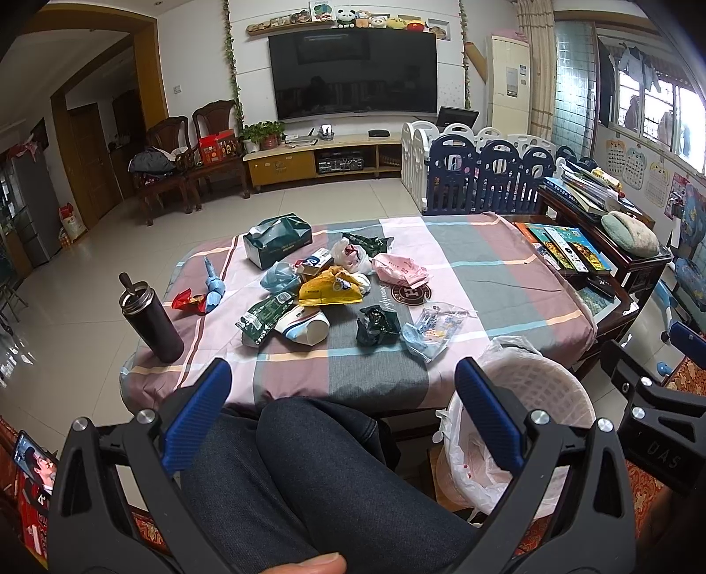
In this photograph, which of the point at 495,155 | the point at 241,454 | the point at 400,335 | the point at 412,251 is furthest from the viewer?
the point at 495,155

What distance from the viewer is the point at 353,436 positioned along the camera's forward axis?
33.4 centimetres

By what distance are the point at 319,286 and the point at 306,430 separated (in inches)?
9.60

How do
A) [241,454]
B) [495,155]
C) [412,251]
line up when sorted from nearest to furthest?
[241,454] < [412,251] < [495,155]

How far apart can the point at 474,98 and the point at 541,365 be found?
3154 millimetres

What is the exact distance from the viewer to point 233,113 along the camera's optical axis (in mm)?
2262

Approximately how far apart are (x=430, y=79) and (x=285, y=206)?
2.022 metres

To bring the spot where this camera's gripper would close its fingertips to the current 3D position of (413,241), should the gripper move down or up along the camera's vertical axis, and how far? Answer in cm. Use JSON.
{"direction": "up", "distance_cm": 14.5}

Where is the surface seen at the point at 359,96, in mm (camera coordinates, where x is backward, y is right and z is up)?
(-2228, 178, 1871)

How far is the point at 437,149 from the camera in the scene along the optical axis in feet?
4.931

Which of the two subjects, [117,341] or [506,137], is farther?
[506,137]

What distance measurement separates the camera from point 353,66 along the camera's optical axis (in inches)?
79.41

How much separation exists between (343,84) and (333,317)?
8.539 ft

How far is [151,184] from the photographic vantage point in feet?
6.926

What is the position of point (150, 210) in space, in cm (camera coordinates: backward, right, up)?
(-232.3, -206.9, 79.8)

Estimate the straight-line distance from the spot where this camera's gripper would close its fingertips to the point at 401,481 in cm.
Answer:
22.4

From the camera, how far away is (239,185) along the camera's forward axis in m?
2.657

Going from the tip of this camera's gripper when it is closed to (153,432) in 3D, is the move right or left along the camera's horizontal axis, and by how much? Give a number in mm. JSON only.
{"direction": "left", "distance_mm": 59}

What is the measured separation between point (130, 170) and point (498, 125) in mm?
3779

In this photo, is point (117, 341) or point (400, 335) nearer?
point (400, 335)

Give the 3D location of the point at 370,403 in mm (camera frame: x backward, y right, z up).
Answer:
(-389, 44, -184)

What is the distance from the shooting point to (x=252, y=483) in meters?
0.227

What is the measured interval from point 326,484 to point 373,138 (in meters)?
2.622

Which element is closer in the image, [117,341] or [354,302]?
[354,302]

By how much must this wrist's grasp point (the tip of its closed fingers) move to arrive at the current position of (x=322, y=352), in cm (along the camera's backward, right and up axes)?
(-31.2, -3.2, -7.8)

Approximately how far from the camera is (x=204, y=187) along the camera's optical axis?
257.0 cm

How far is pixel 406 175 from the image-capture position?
84.98 inches
